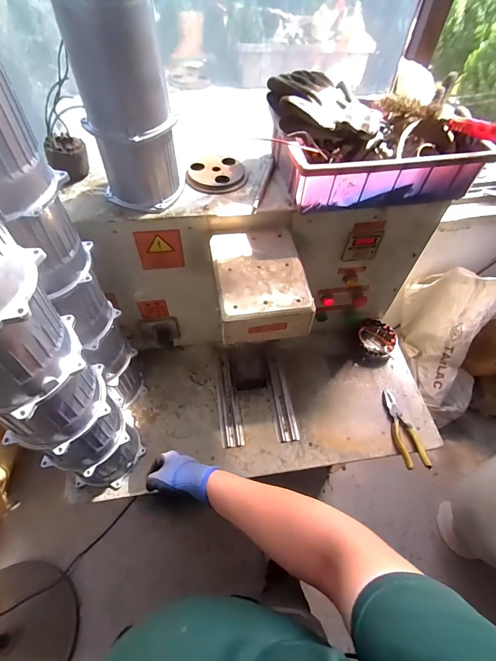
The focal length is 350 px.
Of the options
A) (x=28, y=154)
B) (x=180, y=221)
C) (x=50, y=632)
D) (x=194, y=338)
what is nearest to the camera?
(x=28, y=154)

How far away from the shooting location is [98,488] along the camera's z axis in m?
0.732

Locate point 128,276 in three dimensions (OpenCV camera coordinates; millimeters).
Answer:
(-269, -123, 783)

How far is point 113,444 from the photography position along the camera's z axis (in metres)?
0.649

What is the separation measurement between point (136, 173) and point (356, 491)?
149.9cm

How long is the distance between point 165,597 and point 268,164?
1.516 metres

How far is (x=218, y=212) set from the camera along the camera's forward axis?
2.059ft

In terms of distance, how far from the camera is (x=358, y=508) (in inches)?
59.63

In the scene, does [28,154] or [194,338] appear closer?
[28,154]

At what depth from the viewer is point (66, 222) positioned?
0.490 m

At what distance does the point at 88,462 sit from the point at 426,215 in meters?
0.801

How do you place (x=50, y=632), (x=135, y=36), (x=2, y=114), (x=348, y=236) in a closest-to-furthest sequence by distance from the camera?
(x=2, y=114), (x=135, y=36), (x=348, y=236), (x=50, y=632)

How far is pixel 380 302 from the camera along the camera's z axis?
3.062 ft

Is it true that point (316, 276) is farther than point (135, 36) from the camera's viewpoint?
Yes

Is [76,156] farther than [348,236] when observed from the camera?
No

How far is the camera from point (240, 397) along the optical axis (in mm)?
869

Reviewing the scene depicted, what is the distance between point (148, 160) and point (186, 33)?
4.392 ft

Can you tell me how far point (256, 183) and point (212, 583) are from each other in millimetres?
1394

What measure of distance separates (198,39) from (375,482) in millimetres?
2023

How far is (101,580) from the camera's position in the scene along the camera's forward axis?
1.292 metres

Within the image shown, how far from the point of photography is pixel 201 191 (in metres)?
0.662

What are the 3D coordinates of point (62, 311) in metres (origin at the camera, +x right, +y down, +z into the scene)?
(-0.280, -0.029, 0.523)

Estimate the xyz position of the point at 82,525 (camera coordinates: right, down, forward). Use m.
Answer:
(-0.641, 0.756, 1.344)
